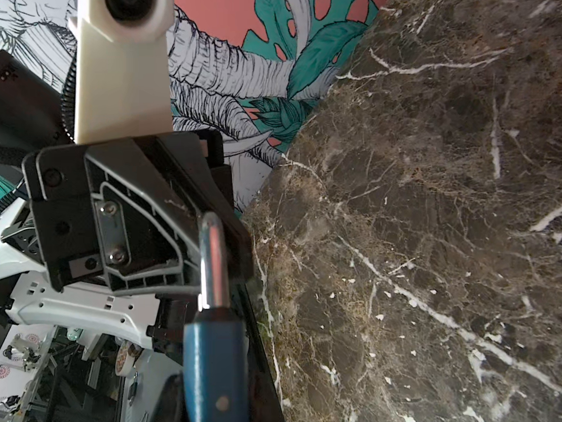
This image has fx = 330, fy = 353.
Distance of the spot at pixel (51,308) relative to the spot at pixel (109,224), in inches? Answer in a sentence.
The direct distance between the spot at pixel (109,224) and the spot at pixel (51,308) works out to 13.5 inches.
Say the depth of the spot at pixel (411,24). Measure in inches. Answer in a sentence.
The spot at pixel (411,24) sits 20.4 inches from the camera.
how far away is the spot at pixel (125,240) from the camera in this shot
Measure in inches. Answer in a sentence.
The distance between the lens and the spot at pixel (125,240) is 5.4 inches.
Which sits further from the lens, the spot at pixel (553,8) or the spot at pixel (109,224)? Answer in a sentence.
Of the pair the spot at pixel (109,224) and the spot at pixel (553,8), the one farther out is the spot at pixel (553,8).
Tell me the distance from the camera to the spot at pixel (421,360). Measure in inches. Answer in a sentence.
The camera is separated from the spot at pixel (421,360) by 12.4 inches.
Let me know the depth of the spot at pixel (525,110). Measure in inches. Answer in a sentence.
From where the picture was taken, the spot at pixel (525,110) is about 13.4 inches away.
Tell me how far into the scene the spot at pixel (51,308) sits, measured from the camera. Measure in inches. Answer in a sentence.
The estimated depth of the spot at pixel (51,308) from the camera is 14.6 inches.
Distance, the spot at pixel (553,8) to the spot at pixel (421,360), in inches? Answer in a sentence.
The distance from the spot at pixel (553,8) to the spot at pixel (421,360) is 12.9 inches.
